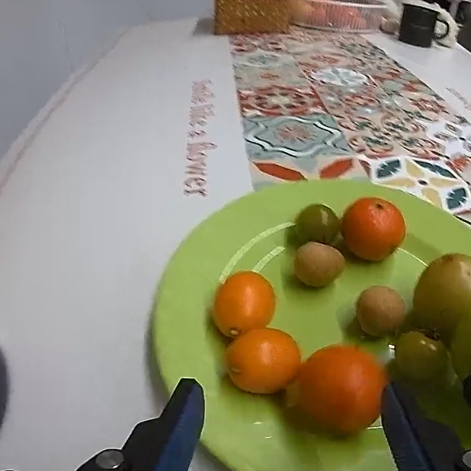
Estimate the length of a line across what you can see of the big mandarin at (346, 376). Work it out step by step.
Real size: about 3.7 cm
Edges: (321, 427), (360, 349)
Apparent size = sqrt((360 - 321)^2 + (427 - 349)^2) = 87 px
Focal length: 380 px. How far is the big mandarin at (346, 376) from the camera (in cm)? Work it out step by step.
Distance from the camera = focal length * real size / apparent size = 380 * 3.7 / 87 = 16.2 cm
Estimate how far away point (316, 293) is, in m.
0.222
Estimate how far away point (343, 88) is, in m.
0.451
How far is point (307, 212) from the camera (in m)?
0.231
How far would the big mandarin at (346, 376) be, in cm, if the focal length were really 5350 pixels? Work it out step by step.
Distance from the camera = focal length * real size / apparent size = 5350 * 3.7 / 87 = 227.5 cm
